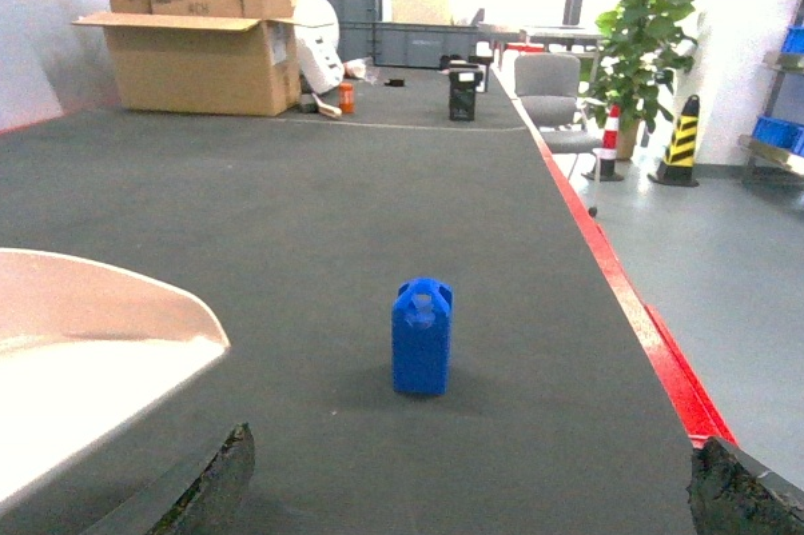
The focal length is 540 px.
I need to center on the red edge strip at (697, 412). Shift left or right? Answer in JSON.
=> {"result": "right"}
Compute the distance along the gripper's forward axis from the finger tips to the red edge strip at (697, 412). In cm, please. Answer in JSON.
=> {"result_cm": 28}
